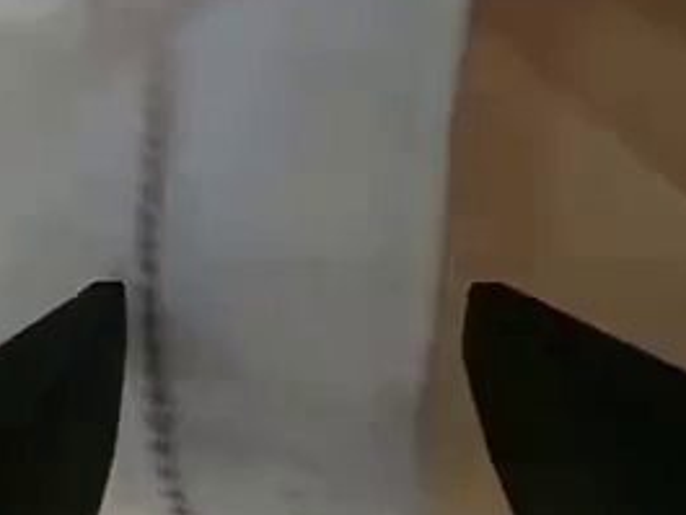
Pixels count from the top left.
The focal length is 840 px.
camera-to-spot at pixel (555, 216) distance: 13.2 centimeters
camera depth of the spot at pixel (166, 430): 12.1 centimeters
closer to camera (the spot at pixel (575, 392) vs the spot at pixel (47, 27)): The spot at pixel (575, 392)
